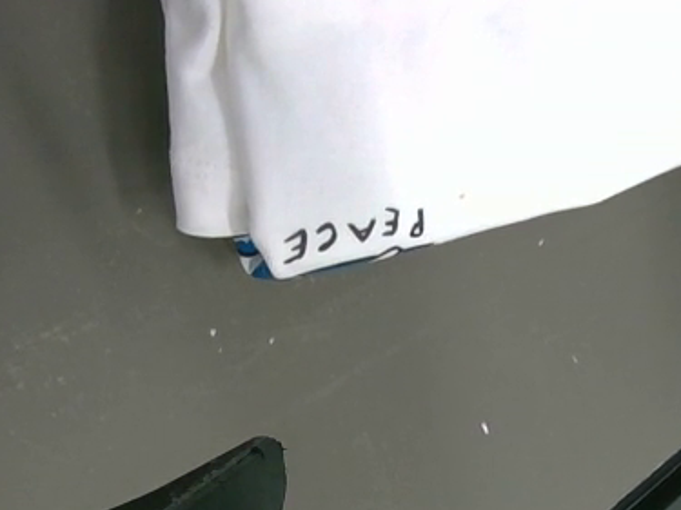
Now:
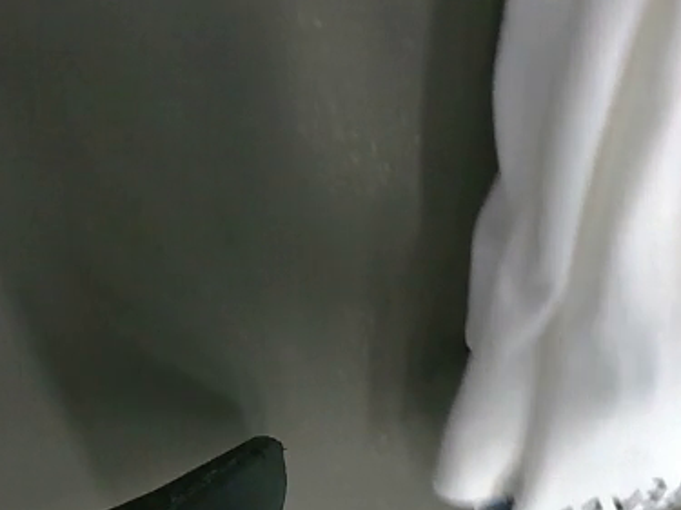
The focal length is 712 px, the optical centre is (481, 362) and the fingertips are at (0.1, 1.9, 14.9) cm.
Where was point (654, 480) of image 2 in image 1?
[388, 210]
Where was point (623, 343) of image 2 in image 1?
[288, 57]
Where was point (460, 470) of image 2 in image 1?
[191, 204]
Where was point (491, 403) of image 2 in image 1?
[192, 131]
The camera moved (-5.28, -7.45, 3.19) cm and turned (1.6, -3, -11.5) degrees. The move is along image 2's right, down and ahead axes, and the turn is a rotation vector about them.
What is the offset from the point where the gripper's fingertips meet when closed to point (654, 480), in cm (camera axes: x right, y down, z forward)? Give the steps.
In image 1: (388, 210)
Lens distortion: small
Without the rotation = (388, 210) rotated by (-1.6, 3, 11.5) degrees = (456, 220)
Shift in y = 220 − 480 = -260 px
Pixels from centre = 220 − 362 = -142 px
Depth = (focal length × move down − pixels from centre × move ahead) ÷ shift = (712 × (-7.45) − (-142) × 3.19) ÷ (-260) = (-5304.4 − (-452.98)) ÷ (-260) = -4851.42 ÷ (-260) = 18.7 cm
Right of the camera = (x − centre x) × depth ÷ focal length = (654 − 481) × 18.7 ÷ 712 = 4.5 cm
Down from the camera = (y − centre y) × depth ÷ focal length = (480 − 362) × 18.7 ÷ 712 = 3.1 cm
Offset = (right, down, depth) − fingertips = (4.5, 3.1, 18.7) − (0.1, 1.9, 14.9) = (4.4, 1.2, 3.8) cm
Would the fingertips close on that exact spot? no
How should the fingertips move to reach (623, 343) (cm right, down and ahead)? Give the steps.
In image 1: (288, 57)
Lens distortion: small
Without the rotation = (288, 57) rotated by (-1.6, 3, 11.5) degrees = (390, 55)
Shift in y = 55 − 343 = -288 px
Pixels from centre = 55 − 362 = -307 px
Depth = (focal length × move down − pixels from centre × move ahead) ÷ shift = (712 × (-7.45) − (-307) × 3.19) ÷ (-288) = (-5304.4 − (-979.33)) ÷ (-288) = -4325.07 ÷ (-288) = 15.0 cm
Right of the camera = (x − centre x) × depth ÷ focal length = (623 − 481) × 15.0 ÷ 712 = 3.0 cm
Down from the camera = (y − centre y) × depth ÷ focal length = (343 − 362) × 15.0 ÷ 712 = -0.4 cm
Offset = (right, down, depth) − fingertips = (3.0, -0.4, 15.0) − (0.1, 1.9, 14.9) = (2.9, -2.3, 0.1) cm
Would the fingertips close on that exact spot? no
